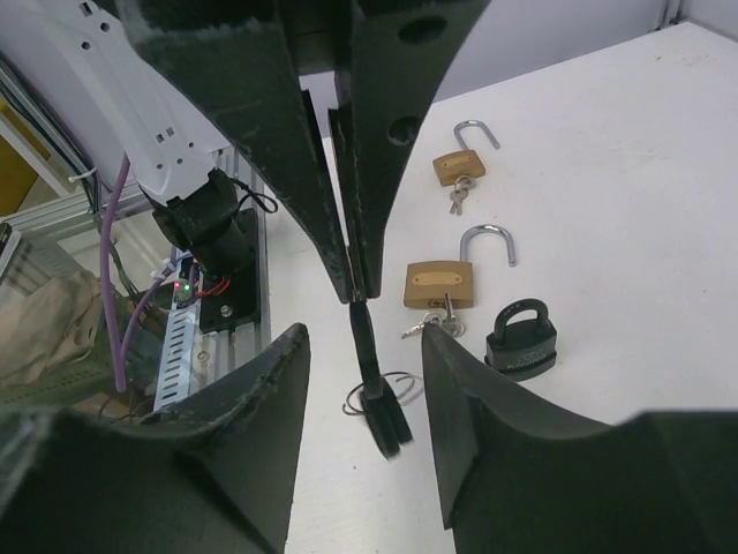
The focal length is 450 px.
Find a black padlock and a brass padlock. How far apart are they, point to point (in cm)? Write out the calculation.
Black padlock: at (521, 346), depth ≈ 34.4 cm
Brass padlock: at (429, 279), depth ≈ 44.6 cm
Gap across the image ≈ 7.7 cm
Depth gap = 44.6 - 34.4 = 10.2 cm
Distance = √(gap across the image² + depth gap²) = √(7.7² + 10.2²) = 12.8 cm
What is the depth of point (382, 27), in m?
0.07
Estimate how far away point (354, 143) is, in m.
0.10
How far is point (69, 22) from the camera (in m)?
0.30
